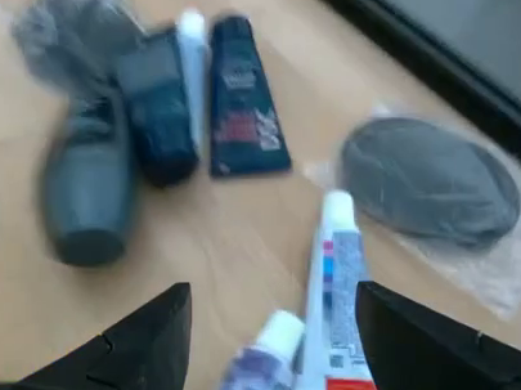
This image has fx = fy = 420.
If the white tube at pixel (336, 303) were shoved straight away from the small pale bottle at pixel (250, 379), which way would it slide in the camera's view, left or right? right
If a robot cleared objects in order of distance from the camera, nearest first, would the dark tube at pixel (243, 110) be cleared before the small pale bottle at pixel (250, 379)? no
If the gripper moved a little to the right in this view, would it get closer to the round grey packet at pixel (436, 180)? yes
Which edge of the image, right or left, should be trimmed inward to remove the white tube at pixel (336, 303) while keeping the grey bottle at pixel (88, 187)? right
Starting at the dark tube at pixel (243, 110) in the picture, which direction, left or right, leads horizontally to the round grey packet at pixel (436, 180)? right
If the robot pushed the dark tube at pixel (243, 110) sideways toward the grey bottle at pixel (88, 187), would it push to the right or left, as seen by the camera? left
